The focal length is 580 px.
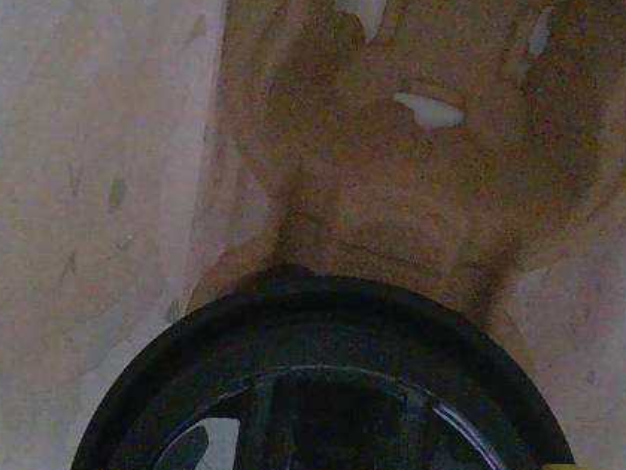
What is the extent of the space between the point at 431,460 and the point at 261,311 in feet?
0.11

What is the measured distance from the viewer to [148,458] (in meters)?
0.08

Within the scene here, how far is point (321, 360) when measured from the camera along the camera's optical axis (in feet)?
0.27

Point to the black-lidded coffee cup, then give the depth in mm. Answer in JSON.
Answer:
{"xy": [321, 428], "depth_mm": 81}

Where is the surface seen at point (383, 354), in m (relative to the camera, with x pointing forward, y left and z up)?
(0.082, -0.010, -0.017)

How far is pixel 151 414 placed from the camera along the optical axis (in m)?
0.08

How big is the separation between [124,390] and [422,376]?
0.149 feet

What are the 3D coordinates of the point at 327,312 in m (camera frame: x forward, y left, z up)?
(0.090, -0.002, -0.012)

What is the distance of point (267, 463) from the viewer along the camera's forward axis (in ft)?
0.26

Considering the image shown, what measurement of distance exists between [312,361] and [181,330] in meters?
0.02

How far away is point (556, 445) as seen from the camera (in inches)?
3.47

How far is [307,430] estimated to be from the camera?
8.1cm

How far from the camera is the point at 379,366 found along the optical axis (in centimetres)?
8.2

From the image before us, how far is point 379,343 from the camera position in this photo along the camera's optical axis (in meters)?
0.08
